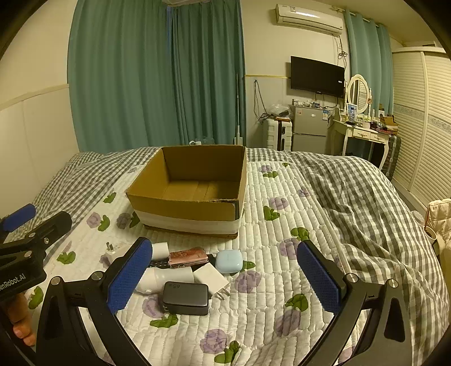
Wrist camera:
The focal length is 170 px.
the pale blue case depth (from camera) (centimetres) ... 28.9
the empty cardboard box depth (from camera) (centimetres) ... 29.2
the grey checked duvet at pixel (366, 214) depth (from camera) (centimetres) ... 25.2
the white charger depth (from camera) (centimetres) ... 26.0
the reddish wallet depth (from camera) (centimetres) ... 28.7
